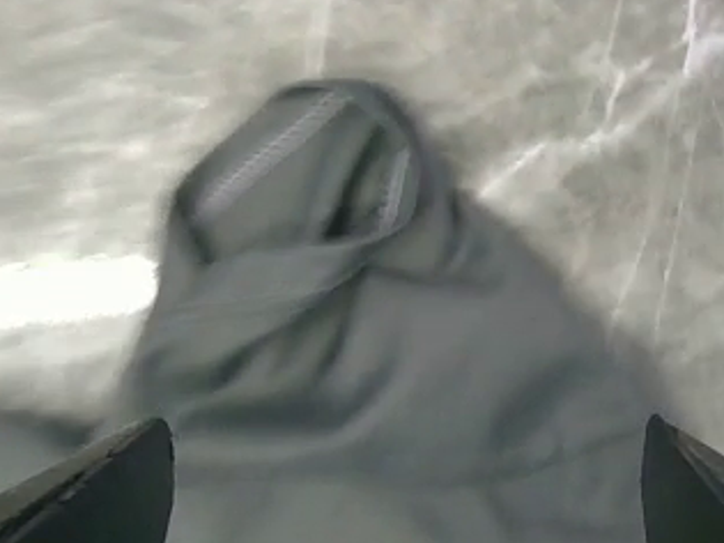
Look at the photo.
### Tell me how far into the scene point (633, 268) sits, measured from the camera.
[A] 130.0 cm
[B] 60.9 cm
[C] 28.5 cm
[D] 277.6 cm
C

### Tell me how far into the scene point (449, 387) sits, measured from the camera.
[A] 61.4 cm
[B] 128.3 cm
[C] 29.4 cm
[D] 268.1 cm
C

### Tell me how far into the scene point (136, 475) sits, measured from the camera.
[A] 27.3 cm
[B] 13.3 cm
B

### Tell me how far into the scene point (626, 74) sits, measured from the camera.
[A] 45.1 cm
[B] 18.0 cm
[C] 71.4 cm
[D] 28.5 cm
D

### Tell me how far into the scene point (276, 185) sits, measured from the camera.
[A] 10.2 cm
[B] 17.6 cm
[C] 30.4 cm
C

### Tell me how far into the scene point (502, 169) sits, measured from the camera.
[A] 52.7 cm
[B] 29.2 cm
B

